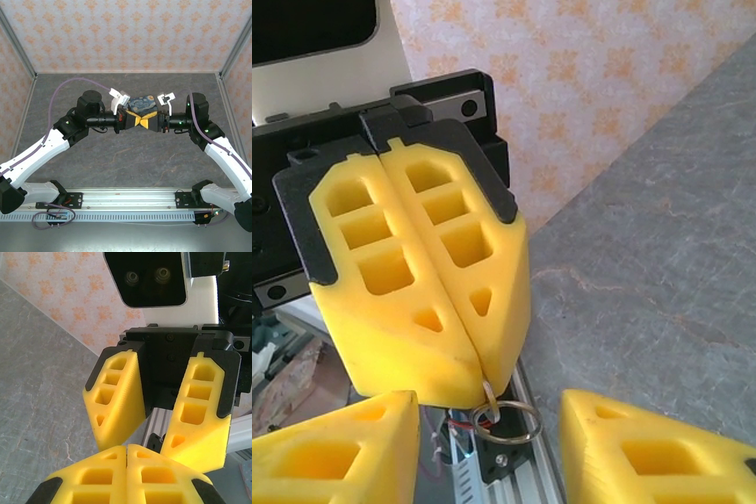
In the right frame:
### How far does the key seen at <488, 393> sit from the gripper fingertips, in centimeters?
0.5 cm

